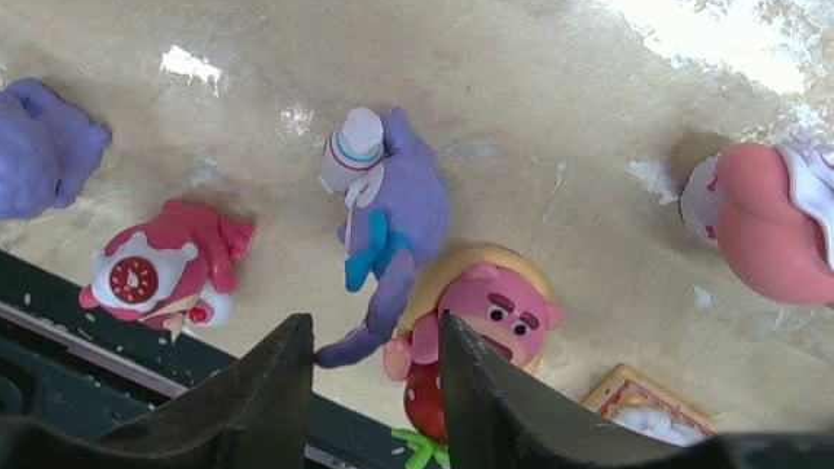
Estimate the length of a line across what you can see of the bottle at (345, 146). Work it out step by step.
True span ≈ 1.6 cm
Edge pixels: (330, 134), (370, 167)
Apparent span = √((370 - 330)² + (167 - 134)²) = 52 px
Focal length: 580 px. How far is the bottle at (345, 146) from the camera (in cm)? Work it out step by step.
Distance from the camera = focal length · true span / apparent span = 580 · 1.6 / 52 = 17.8 cm
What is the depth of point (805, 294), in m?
0.148
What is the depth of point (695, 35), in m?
0.175
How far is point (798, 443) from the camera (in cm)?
3.3
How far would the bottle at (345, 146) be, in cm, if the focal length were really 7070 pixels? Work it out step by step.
Distance from the camera = focal length · true span / apparent span = 7070 · 1.6 / 52 = 217.5 cm
